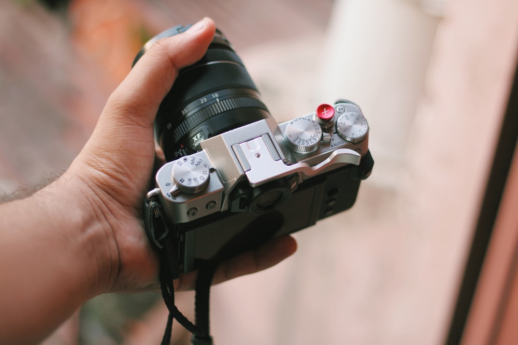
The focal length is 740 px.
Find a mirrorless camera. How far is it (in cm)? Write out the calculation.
Position in the image: (247, 161)
Edges: (160, 167), (371, 163)
Apparent size = sqrt((371 - 160)^2 + (167 - 163)^2) = 211 px
Actual size ≈ 11.0 cm
Distance from the camera = focal length * actual size / apparent size = 740 * 11.0 / 211 = 38.6 cm
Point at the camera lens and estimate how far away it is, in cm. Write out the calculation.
Position in the image: (206, 99)
Edges: (164, 154), (238, 56)
Apparent size = sqrt((238 - 164)^2 + (154 - 56)^2) = 123 px
Actual size ≈ 6.8 cm
Distance from the camera = focal length * actual size / apparent size = 740 * 6.8 / 123 = 40.9 cm
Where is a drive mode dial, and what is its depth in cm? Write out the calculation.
Position in the image: (190, 175)
Edges: (173, 195), (203, 160)
Apparent size = sqrt((203 - 173)^2 + (195 - 160)^2) = 46 px
Actual size ≈ 2.3 cm
Distance from the camera = focal length * actual size / apparent size = 740 * 2.3 / 46 = 37.0 cm
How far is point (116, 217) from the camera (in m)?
0.401
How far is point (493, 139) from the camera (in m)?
0.526
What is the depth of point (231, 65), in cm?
42.4
